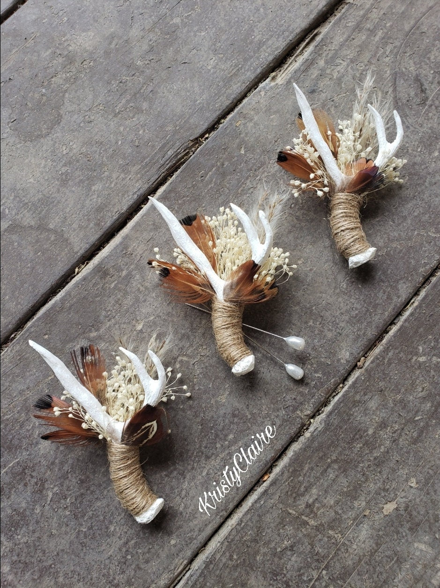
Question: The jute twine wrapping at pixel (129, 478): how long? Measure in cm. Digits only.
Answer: 3.5

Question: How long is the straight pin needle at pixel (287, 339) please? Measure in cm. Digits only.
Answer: 5.9

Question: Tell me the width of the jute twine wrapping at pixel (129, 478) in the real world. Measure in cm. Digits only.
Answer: 1.5

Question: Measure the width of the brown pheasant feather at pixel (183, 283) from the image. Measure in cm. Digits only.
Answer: 1.6

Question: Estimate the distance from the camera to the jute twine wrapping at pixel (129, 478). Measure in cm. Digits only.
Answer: 25.6

